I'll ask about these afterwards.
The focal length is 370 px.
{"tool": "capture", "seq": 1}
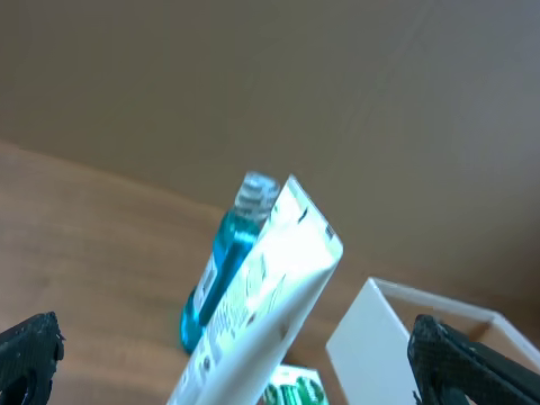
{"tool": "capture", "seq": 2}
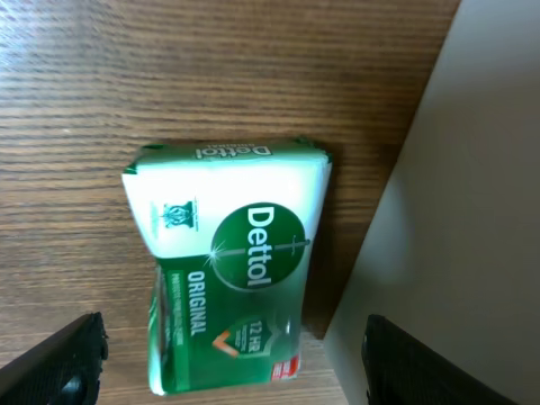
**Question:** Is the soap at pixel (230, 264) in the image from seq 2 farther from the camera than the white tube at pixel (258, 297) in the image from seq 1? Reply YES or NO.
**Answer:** NO.

